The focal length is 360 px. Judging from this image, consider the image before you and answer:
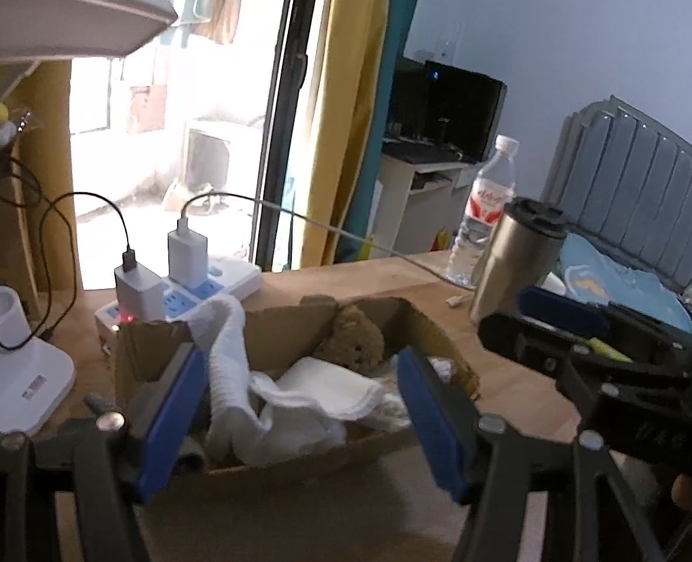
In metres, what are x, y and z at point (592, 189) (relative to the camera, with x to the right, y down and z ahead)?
(1.470, -0.502, 1.712)

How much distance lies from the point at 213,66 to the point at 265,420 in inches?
63.97

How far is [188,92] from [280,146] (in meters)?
0.67

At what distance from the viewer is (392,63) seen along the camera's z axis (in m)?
0.96

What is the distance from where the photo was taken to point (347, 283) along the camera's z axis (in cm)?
47.7

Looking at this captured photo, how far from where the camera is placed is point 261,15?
1169mm

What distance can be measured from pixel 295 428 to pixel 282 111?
1.12m

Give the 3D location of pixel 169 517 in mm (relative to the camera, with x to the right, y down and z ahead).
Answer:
(-111, 162, 182)

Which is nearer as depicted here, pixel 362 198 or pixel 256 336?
pixel 256 336

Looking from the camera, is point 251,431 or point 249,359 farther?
point 249,359

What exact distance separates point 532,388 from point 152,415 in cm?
40.9

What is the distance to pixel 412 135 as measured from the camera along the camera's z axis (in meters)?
1.71

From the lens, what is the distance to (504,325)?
145 millimetres

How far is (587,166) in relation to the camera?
5.499ft

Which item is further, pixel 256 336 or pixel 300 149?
pixel 300 149

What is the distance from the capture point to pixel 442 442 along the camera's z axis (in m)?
0.08

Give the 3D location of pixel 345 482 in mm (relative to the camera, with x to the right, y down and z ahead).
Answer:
(4, 153, 244)

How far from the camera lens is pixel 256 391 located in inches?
7.68

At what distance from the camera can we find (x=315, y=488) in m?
0.23

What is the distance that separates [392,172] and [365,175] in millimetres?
153

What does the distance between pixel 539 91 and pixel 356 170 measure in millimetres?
1447

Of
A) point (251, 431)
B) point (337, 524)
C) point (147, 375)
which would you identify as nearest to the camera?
point (251, 431)

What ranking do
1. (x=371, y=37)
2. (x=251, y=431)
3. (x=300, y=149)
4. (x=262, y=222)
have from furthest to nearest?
1. (x=262, y=222)
2. (x=300, y=149)
3. (x=371, y=37)
4. (x=251, y=431)
